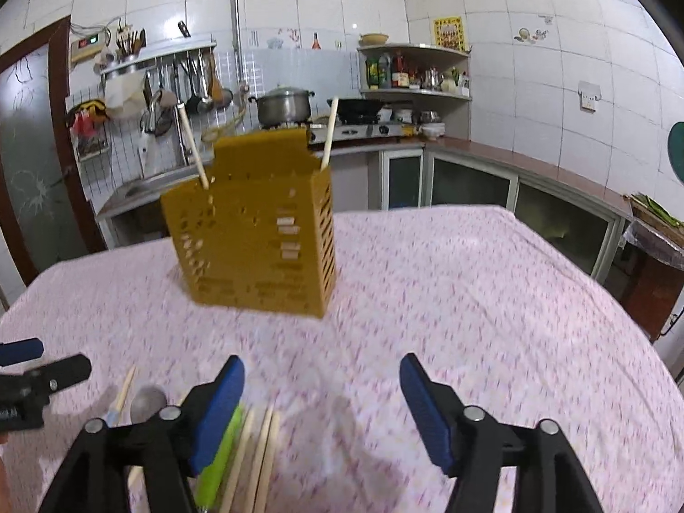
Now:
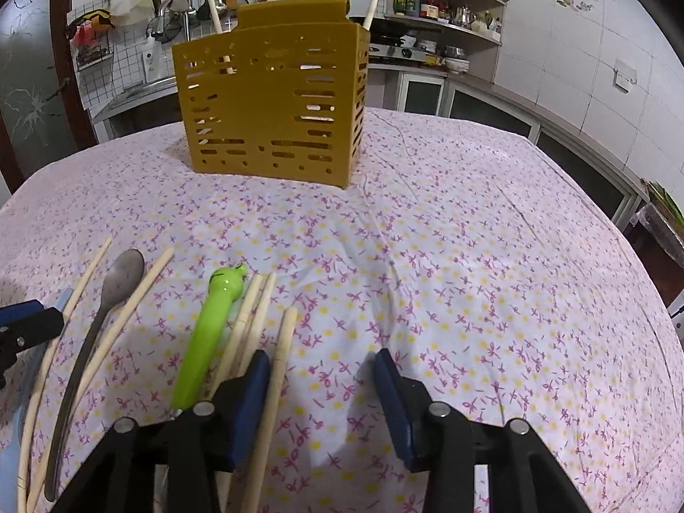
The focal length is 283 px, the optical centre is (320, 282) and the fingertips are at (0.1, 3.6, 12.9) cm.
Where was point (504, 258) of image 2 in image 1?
[461, 365]
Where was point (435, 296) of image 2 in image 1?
[393, 414]
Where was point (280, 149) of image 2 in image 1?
[263, 290]
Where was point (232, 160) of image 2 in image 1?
[224, 297]
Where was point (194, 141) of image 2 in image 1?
[190, 279]
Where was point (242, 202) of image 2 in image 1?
[236, 340]
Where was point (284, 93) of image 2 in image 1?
[260, 243]
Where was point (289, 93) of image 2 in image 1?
[264, 243]
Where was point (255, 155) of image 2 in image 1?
[243, 294]
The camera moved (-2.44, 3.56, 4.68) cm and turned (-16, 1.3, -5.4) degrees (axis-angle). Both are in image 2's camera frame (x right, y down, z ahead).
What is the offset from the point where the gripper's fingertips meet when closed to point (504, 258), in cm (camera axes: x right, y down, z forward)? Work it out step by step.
In image 1: (461, 365)
Lens distortion: too large to triangulate
Estimated depth ≈ 16.6 cm
Right of the camera ≈ 12.9 cm
Down from the camera ≈ -1.7 cm
Offset = (right, down, depth) − fingertips = (12.9, -1.7, 16.6) − (0.1, 3.6, 12.9) = (12.8, -5.3, 3.7) cm
Between the fingers? no
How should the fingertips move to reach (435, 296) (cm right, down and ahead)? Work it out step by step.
In image 1: (393, 414)
Lens distortion: significant, but it mostly cancels in the depth
Corrected for the turn = (393, 414) rotated by (16, -1.3, 5.4) degrees = (372, 332)
Parallax in x = 372 − 435 = -63 px
Pixels from centre = 372 − 320 = 52 px
Depth = (focal length × move right − pixels from centre × move ahead) ÷ parallax = (283 × (-2.44) − 52 × 4.68) ÷ (-63) = (-690.52 − 243.36) ÷ (-63) = -933.88 ÷ (-63) = 14.8 cm
Right of the camera ≈ 6.4 cm
Down from the camera ≈ 0.8 cm
Offset = (right, down, depth) − fingertips = (6.4, 0.8, 14.8) − (0.1, 3.6, 12.9) = (6.3, -2.8, 1.9) cm
Between the fingers? no
